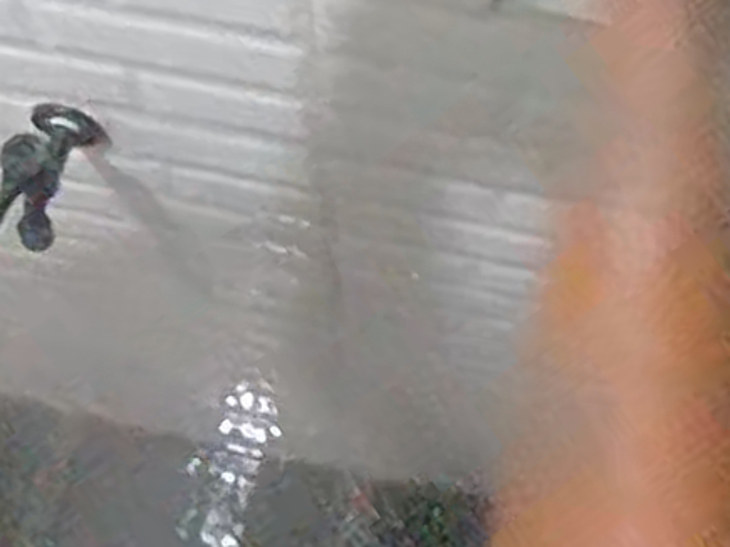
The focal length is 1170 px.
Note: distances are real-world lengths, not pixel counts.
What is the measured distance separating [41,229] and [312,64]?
0.838ft

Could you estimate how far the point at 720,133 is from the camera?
61.8cm

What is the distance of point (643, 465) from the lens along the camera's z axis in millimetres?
666

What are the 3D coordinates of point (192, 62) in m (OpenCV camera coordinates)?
(-0.098, -0.120, 0.662)

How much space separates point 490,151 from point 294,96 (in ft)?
0.382

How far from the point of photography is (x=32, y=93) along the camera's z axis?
29.45 inches

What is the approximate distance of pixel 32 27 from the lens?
66.6cm

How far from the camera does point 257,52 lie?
637 mm

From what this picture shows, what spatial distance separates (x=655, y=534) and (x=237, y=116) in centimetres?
34.0

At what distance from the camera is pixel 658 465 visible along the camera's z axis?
66.2cm

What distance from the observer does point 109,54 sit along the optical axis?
67.2 cm

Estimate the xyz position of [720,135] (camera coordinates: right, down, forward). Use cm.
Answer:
(19.0, -7.4, 61.8)

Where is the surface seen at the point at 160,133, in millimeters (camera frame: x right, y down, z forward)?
(-131, -90, 751)

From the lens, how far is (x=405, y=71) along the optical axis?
0.632 meters

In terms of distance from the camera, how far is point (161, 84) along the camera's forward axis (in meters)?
0.695
